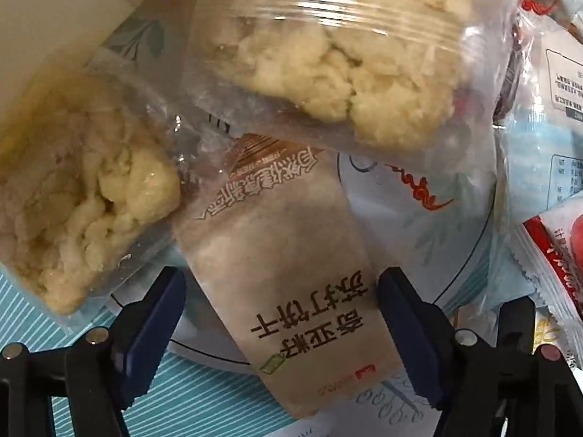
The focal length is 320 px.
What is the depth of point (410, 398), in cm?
11.0
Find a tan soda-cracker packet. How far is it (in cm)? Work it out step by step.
Position in the image: (281, 252)
Edges: (211, 304), (362, 237)
Apparent size = √((362 - 211)² + (304 - 237)²) = 165 px
True size ≈ 4.9 cm
Distance from the camera = focal length · true size / apparent size = 320 · 4.9 / 165 = 9.5 cm
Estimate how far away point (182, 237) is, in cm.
8.7
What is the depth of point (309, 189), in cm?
8.7
